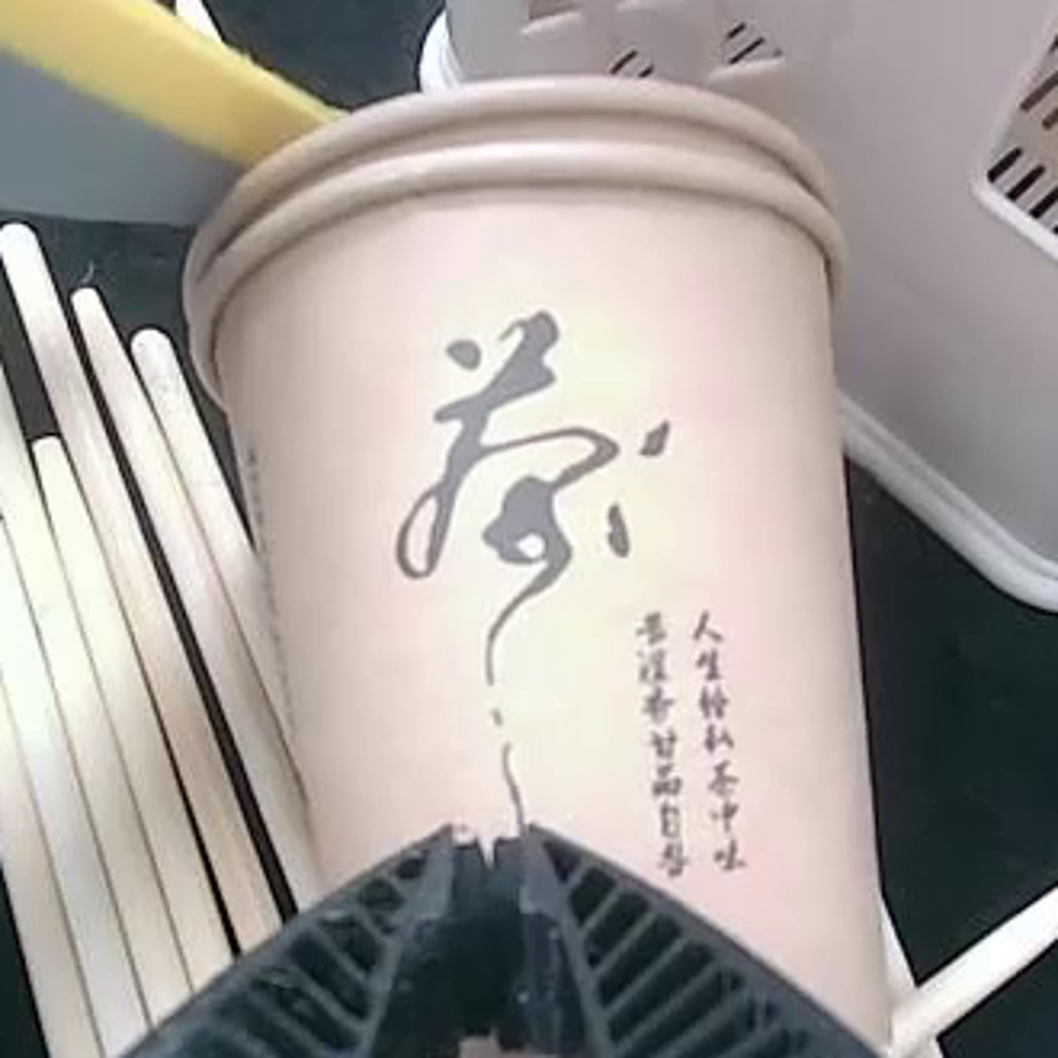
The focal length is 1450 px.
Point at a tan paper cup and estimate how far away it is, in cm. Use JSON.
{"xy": [514, 322], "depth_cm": 13.6}
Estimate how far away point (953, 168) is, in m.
0.169
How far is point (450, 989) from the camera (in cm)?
12.2
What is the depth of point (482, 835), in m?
0.133
